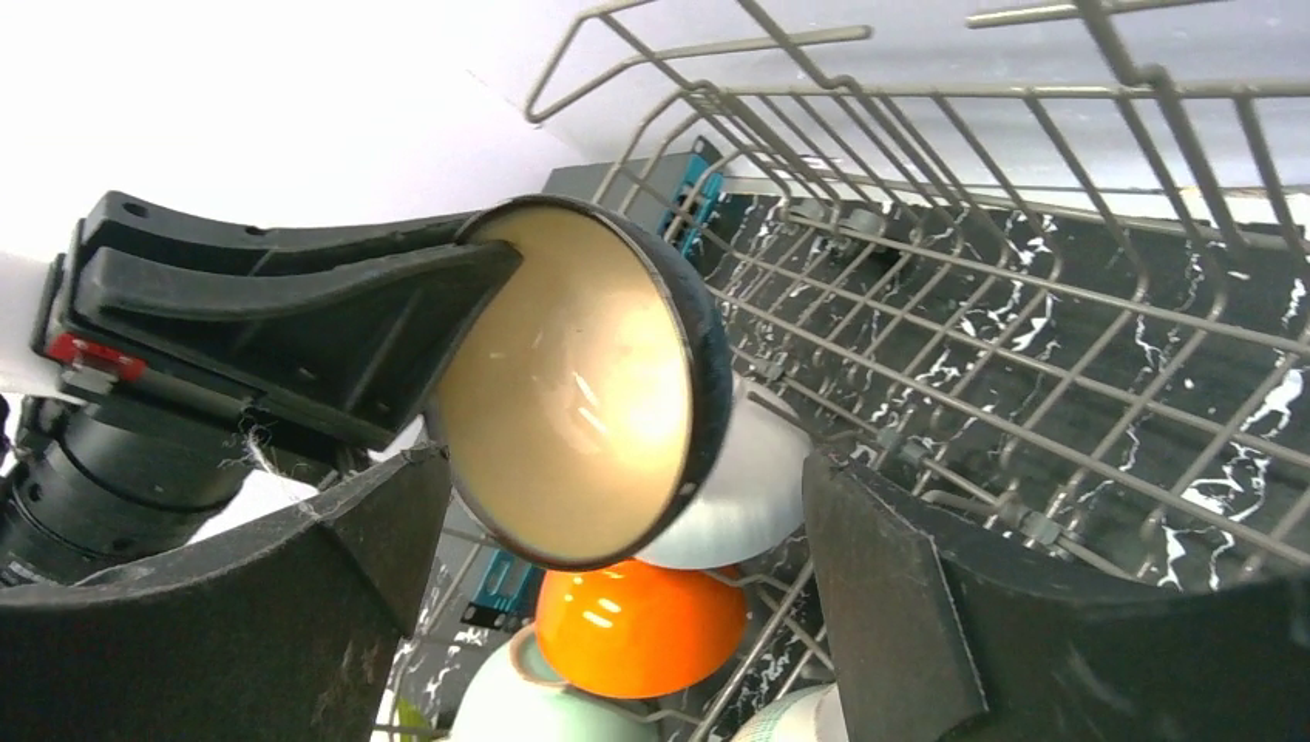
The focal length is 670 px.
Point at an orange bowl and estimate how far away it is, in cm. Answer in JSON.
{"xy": [638, 622], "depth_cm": 32.7}
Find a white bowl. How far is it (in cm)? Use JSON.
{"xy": [743, 513], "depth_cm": 31.3}
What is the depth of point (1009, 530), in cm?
32.2
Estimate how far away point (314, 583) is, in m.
0.089
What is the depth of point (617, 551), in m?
0.211
